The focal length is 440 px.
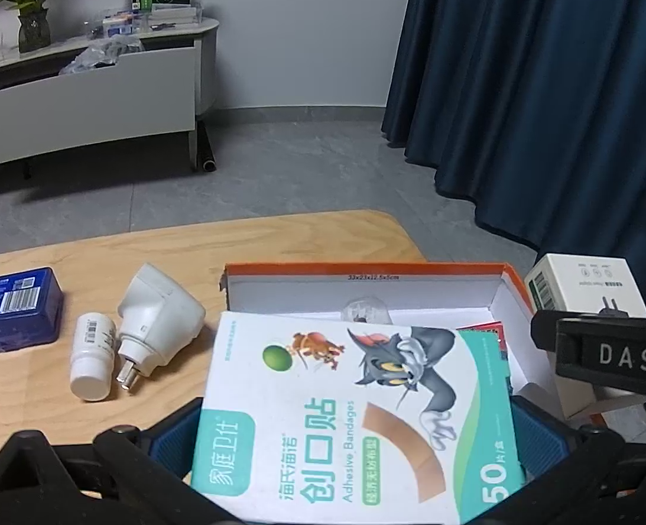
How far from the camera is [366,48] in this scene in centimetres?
150.6

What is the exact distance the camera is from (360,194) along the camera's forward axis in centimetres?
126.1

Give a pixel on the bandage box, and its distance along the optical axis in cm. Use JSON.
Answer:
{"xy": [354, 418], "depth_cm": 11.7}

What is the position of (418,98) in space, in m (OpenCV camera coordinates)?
(0.302, -0.540, 1.346)

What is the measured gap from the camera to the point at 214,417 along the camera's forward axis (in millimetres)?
115

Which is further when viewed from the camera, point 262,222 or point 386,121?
point 386,121

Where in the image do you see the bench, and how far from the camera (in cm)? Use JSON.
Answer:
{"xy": [7, 418], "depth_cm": 22.7}

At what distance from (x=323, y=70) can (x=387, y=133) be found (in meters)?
0.339

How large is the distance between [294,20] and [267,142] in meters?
0.451

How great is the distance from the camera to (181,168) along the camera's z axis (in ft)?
4.194

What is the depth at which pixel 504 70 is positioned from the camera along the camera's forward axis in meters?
1.038

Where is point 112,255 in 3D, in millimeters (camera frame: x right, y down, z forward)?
(-191, -9, 367)

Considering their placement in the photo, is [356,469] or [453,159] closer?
[356,469]

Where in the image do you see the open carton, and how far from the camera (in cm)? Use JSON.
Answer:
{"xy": [373, 282], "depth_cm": 31.8}

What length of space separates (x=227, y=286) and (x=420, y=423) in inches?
8.38

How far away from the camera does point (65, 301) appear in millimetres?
316

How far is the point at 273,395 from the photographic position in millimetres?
121

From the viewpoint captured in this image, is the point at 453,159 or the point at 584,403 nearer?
the point at 584,403

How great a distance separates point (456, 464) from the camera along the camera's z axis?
0.108 m

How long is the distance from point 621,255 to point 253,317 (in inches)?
34.55
